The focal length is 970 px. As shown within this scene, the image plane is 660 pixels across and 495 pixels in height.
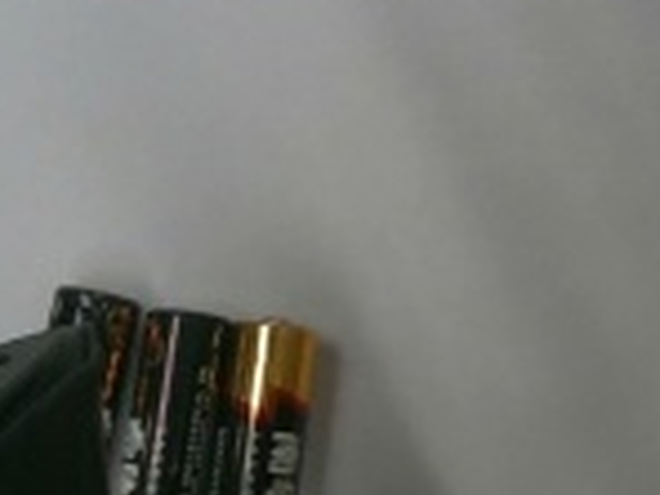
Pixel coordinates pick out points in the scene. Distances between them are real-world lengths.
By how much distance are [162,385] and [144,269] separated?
0.03 m

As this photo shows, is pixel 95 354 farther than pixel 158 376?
No

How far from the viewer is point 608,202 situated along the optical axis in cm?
17.5

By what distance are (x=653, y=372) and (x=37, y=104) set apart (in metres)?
0.12

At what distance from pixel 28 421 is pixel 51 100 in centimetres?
11.3

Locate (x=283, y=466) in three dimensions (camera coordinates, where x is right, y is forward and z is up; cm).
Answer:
(-0.7, 15.6, -3.5)

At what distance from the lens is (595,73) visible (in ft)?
0.59

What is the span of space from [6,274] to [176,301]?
3.0 centimetres

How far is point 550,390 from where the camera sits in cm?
16.8

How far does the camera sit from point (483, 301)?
171mm

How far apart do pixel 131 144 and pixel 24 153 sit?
0.062 ft

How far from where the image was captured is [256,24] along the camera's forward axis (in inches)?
7.20

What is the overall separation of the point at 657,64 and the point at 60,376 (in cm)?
13.5

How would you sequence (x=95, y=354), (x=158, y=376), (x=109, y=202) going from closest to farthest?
1. (x=95, y=354)
2. (x=158, y=376)
3. (x=109, y=202)

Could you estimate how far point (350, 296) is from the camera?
17.2 cm

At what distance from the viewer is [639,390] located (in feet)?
0.55

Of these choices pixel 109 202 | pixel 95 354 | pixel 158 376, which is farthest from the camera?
pixel 109 202

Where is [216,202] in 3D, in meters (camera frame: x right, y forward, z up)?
(-0.020, 0.176, 0.008)

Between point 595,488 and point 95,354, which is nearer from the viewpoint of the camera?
point 95,354

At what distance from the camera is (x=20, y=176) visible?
178mm

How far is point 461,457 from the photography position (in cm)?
16.6

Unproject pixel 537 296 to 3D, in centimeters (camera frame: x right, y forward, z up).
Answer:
(3.7, 17.1, -0.9)

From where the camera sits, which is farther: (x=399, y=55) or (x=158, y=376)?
(x=399, y=55)
